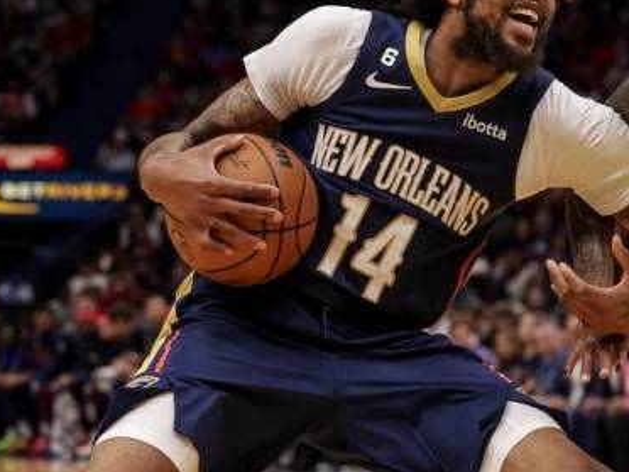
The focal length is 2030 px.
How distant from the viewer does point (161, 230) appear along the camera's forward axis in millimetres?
25338

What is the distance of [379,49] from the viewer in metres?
5.54

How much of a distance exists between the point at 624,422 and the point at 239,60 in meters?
13.8

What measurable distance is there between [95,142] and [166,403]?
2398cm

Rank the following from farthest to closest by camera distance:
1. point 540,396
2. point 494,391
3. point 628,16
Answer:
1. point 628,16
2. point 540,396
3. point 494,391

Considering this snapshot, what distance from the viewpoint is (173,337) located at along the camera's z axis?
5.46 m

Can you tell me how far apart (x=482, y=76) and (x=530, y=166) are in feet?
0.92

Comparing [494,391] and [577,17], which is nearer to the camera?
[494,391]

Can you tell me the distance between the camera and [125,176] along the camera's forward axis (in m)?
26.7

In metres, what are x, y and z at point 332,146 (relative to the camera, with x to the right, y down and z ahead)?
(0.05, -0.24, 5.48)

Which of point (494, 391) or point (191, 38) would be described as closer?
point (494, 391)

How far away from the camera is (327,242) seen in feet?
17.8

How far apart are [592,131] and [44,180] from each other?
71.5ft

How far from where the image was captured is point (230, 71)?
29.4 metres

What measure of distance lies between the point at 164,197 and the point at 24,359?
1603 centimetres

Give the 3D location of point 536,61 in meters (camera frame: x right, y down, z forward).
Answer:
(0.60, -0.47, 5.48)

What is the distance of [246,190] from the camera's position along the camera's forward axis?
5.09 metres

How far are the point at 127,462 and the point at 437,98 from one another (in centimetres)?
130

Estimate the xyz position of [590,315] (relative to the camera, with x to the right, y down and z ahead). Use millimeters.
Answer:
(746, 215, 5466)

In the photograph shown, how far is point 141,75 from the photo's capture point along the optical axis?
30.2 metres

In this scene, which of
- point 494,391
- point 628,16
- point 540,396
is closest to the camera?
point 494,391

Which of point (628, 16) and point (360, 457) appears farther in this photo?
point (628, 16)

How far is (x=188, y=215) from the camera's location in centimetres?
516
